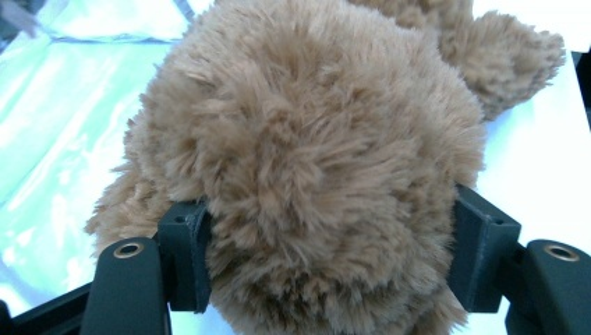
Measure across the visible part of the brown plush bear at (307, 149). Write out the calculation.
Physical span ≈ 8.9 cm
Edge pixels: (148, 90), (452, 204)
Span in the image = √((452 − 148)² + (204 − 90)²) = 325 px
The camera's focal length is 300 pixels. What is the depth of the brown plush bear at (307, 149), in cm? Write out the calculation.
Depth = focal length × physical span / span in the image = 300 × 8.9 / 325 = 8.2 cm
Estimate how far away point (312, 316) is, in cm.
7.9
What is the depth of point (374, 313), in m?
0.080
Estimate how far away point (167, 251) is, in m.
0.071
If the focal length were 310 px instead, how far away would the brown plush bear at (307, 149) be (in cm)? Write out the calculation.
Depth = focal length × physical span / span in the image = 310 × 8.9 / 325 = 8.5 cm
